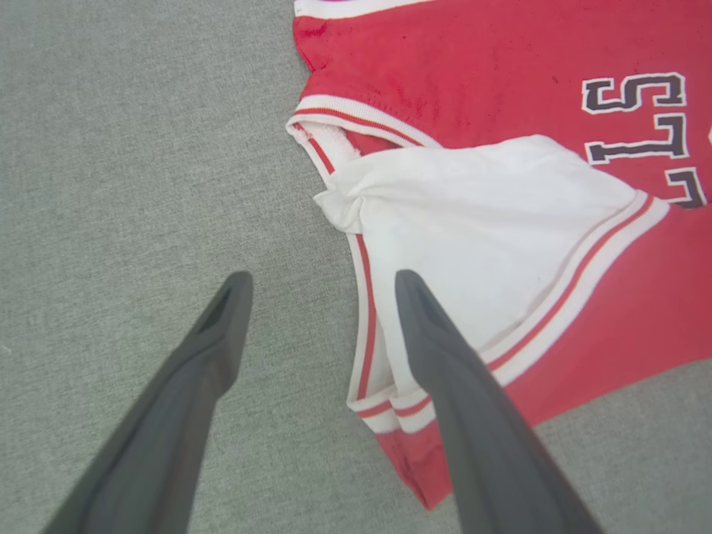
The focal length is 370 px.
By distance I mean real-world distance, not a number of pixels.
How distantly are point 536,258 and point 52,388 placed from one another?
240mm

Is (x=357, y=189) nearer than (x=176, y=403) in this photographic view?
No

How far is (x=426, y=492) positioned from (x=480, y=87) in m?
0.213

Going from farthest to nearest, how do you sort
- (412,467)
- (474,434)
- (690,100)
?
(690,100) > (412,467) > (474,434)

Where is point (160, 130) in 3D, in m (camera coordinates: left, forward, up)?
(0.109, 0.194, 0.077)

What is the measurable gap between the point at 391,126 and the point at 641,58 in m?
0.172

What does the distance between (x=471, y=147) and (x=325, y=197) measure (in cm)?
8.6

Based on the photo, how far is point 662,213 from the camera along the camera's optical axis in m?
0.190

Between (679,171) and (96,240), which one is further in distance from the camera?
(679,171)

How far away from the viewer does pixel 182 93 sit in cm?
20.1

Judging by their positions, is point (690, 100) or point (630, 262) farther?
point (690, 100)

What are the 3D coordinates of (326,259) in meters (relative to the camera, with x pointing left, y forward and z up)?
(0.015, 0.183, 0.004)

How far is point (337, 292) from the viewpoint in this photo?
0.180 m

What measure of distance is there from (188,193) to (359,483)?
166mm

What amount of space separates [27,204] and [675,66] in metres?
0.393

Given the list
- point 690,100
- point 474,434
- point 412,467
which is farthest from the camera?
point 690,100

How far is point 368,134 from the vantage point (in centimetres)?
19.2

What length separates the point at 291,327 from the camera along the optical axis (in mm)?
176

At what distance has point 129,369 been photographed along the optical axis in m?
0.167

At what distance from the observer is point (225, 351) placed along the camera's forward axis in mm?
81

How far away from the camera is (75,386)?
6.47 inches

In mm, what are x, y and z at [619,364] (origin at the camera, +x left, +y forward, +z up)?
(-132, 185, -49)

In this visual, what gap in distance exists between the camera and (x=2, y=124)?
0.194m
